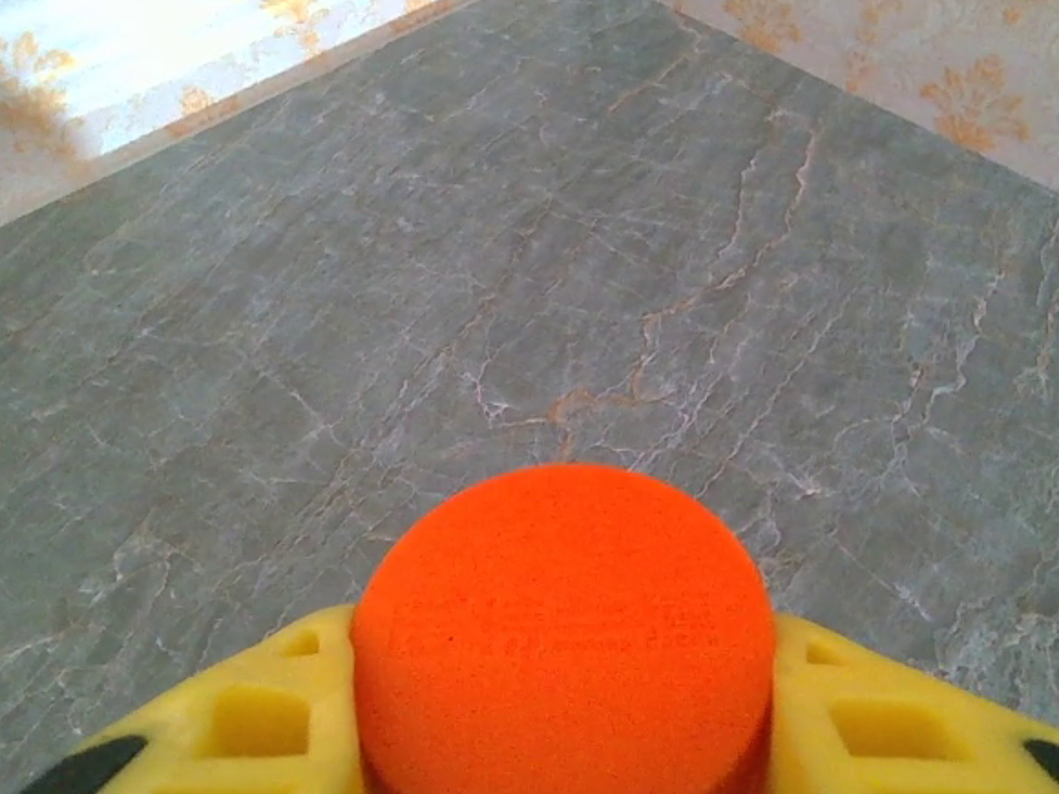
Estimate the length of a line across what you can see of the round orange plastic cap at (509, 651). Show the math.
Physical span: about 4.3 cm
Edges: (356, 651), (773, 651)
Apparent span = 773 - 356 = 417 px
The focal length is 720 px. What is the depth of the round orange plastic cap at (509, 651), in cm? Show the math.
Distance from the camera = focal length * physical span / apparent span = 720 * 4.3 / 417 = 7.4 cm
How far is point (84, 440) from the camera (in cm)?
25.0
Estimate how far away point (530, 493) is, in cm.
8.5
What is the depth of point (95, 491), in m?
0.237
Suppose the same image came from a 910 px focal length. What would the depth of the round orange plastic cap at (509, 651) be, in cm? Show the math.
Distance from the camera = focal length * physical span / apparent span = 910 * 4.3 / 417 = 9.4 cm
